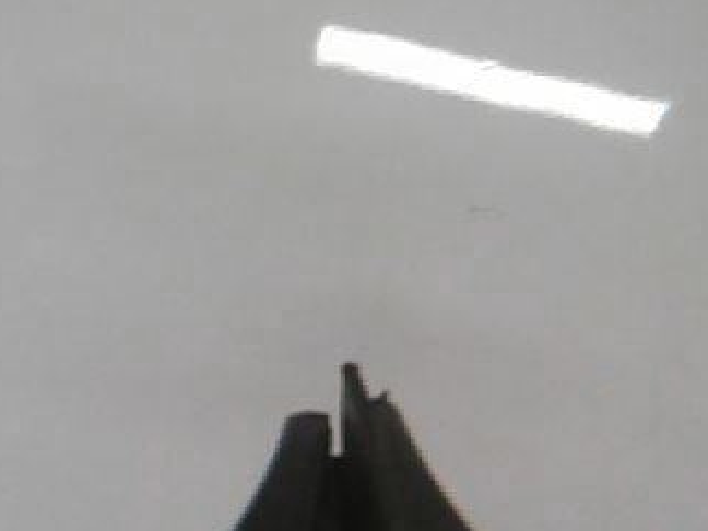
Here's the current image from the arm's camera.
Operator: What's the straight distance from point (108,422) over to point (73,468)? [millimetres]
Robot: 22
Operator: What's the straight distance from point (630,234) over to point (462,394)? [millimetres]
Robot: 82
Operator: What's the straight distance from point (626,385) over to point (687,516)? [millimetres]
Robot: 52
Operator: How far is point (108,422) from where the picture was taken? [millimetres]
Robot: 398
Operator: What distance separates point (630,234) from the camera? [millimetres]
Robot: 382
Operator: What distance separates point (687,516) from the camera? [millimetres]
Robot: 395
